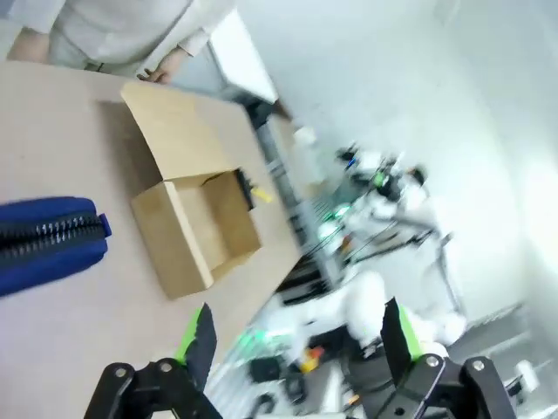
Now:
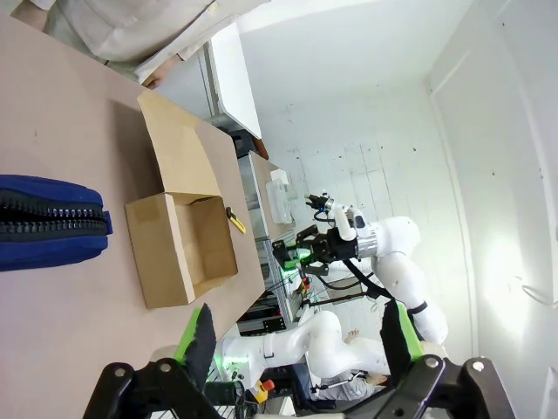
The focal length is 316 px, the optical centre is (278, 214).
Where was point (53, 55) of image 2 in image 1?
[25, 74]
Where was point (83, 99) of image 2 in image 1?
[65, 108]
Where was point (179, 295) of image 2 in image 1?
[196, 282]
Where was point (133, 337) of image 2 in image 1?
[157, 332]
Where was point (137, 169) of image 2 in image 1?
[137, 162]
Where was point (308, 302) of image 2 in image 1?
[350, 260]
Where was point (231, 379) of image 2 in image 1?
[274, 353]
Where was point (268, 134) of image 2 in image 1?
[287, 95]
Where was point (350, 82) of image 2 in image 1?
[361, 29]
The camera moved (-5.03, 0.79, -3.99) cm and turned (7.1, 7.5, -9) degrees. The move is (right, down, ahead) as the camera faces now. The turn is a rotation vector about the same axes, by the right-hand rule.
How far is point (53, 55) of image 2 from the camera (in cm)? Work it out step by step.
In image 1: (25, 74)
Lens distortion: too large to triangulate
Depth ≈ 35.1 cm
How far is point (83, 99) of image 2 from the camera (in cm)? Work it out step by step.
In image 1: (65, 108)
Lens distortion: too large to triangulate
Depth ≈ 42.2 cm
